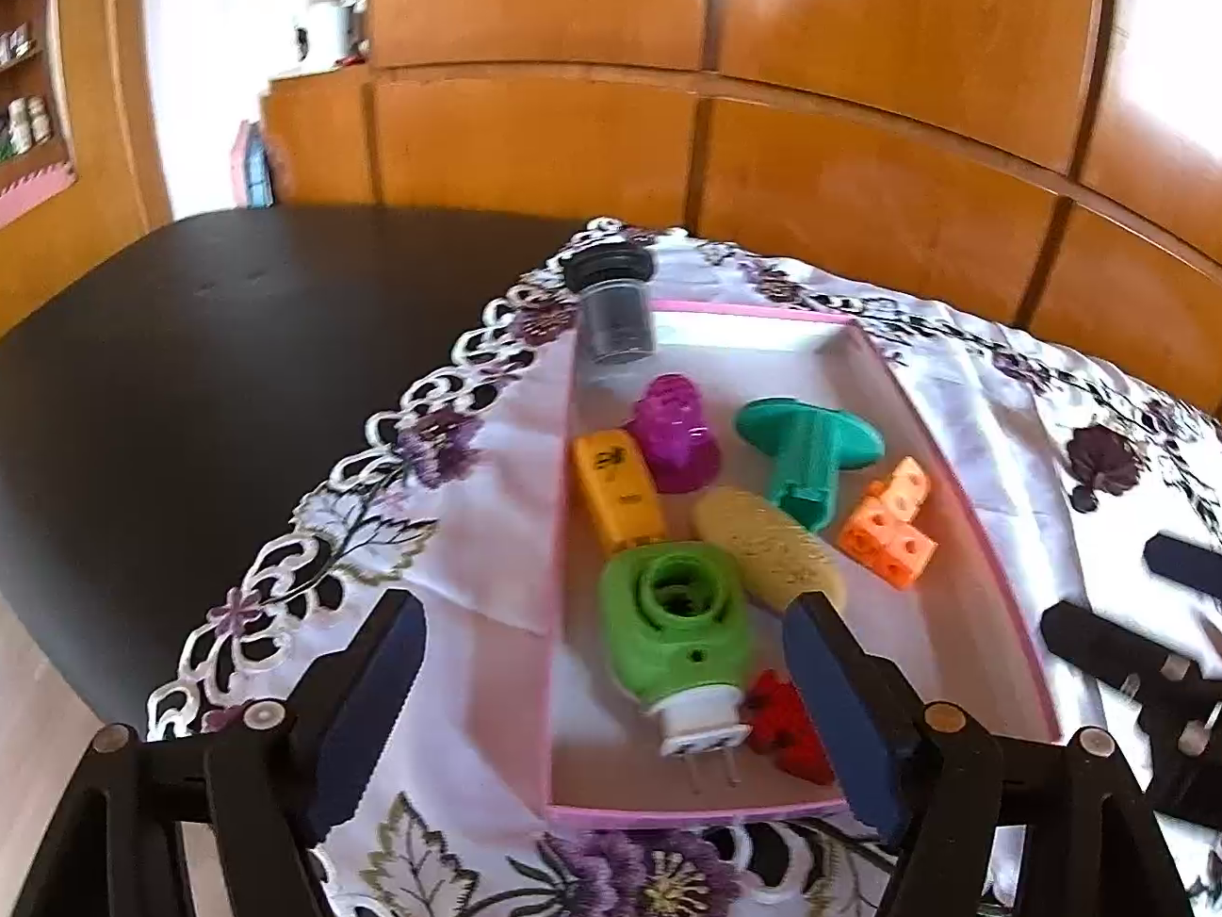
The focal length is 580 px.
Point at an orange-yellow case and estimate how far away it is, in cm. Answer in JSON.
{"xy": [617, 490], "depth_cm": 23.4}
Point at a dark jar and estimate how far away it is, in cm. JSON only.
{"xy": [612, 306], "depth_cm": 31.9}
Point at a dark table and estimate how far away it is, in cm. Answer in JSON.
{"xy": [184, 349], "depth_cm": 38.0}
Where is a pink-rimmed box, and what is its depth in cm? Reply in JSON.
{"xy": [953, 599], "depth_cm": 22.6}
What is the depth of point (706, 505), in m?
0.236
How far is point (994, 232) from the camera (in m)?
0.461
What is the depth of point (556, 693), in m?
0.194
